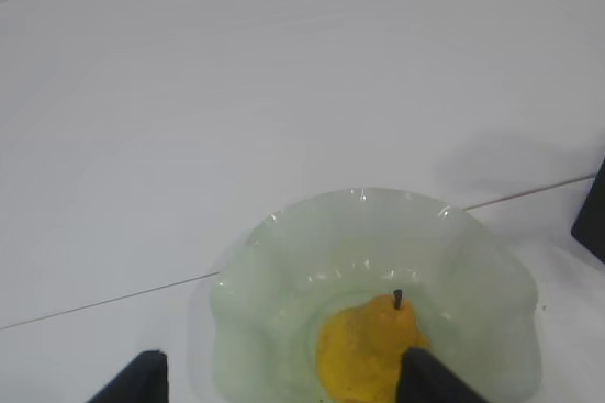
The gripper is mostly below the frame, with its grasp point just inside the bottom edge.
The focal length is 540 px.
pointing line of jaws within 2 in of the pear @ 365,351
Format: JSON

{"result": false}

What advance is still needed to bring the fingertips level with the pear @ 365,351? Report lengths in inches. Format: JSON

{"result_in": 7.2}

